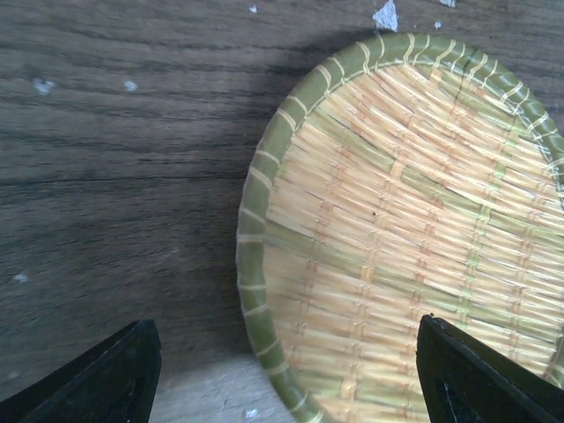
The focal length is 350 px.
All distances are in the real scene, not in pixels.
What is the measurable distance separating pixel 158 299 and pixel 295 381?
5.5 cm

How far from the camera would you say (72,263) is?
11.2cm

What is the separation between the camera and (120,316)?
0.381 feet

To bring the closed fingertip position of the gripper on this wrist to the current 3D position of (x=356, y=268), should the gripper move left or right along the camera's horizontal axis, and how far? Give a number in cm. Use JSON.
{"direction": "right", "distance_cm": 2.8}

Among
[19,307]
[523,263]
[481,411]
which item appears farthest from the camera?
[523,263]

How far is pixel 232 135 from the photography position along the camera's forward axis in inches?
5.28

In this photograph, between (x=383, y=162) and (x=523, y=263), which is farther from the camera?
(x=523, y=263)

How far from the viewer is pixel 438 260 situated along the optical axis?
15.5 centimetres

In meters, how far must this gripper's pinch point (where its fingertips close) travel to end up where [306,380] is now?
0.036

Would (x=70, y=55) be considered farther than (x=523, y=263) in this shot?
No

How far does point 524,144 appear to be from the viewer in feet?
0.550

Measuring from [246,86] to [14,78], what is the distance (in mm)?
77

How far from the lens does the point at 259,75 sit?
140 mm

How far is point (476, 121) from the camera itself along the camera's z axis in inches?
6.29

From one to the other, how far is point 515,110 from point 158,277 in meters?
0.176

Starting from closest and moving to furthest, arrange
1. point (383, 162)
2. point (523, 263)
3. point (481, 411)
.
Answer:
point (481, 411) → point (383, 162) → point (523, 263)

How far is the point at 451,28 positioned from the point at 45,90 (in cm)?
18.7

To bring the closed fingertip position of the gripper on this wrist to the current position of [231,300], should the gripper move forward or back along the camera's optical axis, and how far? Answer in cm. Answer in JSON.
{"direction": "forward", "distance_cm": 3.5}

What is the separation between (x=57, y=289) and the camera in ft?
0.362

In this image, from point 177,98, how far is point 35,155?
5.0 centimetres

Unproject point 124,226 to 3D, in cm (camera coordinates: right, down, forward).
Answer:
(-5.6, 0.4, 11.9)

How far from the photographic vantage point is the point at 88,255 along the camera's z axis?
0.375 feet

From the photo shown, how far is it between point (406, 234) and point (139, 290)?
10.9cm

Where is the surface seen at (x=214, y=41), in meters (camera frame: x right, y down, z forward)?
(-0.028, -0.067, 0.134)

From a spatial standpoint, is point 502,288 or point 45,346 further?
point 502,288

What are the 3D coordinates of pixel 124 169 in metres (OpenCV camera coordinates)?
(-0.056, -0.016, 0.120)

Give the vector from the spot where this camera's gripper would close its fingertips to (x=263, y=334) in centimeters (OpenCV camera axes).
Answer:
(-0.8, 0.3, 1.5)
